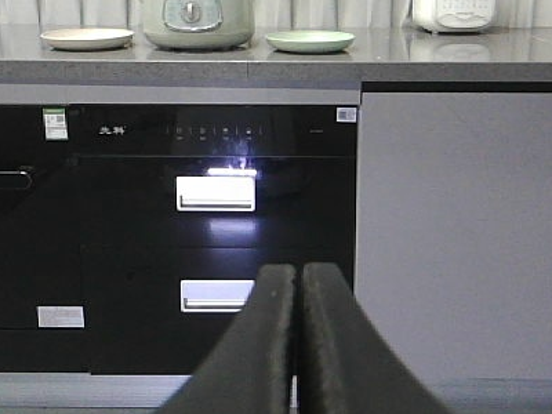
depth from camera for the point at 228,73
Answer in feet.
Answer: Roughly 4.4 feet.
Estimate how far from the lens the point at 204,192 is. Answer in feet.
Answer: Roughly 4.7 feet.
What's the camera's distance to the point at 300,362 in feet?
Answer: Roughly 0.3 feet.
how far is the point at 15,324 from the point at 204,192 in real life
Answer in feet.
Answer: Roughly 1.7 feet.
